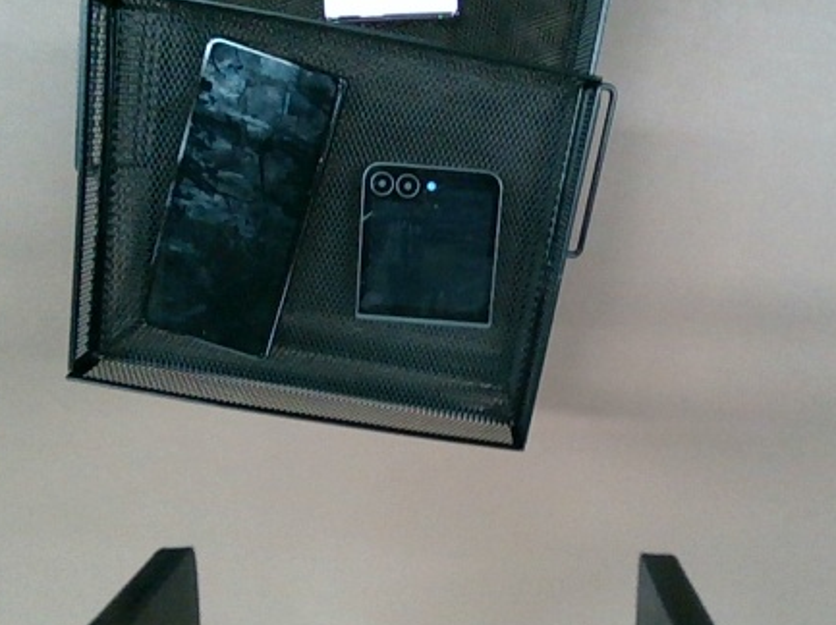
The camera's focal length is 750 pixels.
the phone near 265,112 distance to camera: 38.5 cm
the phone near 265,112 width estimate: 7.1 cm
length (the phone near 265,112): 15.7 cm
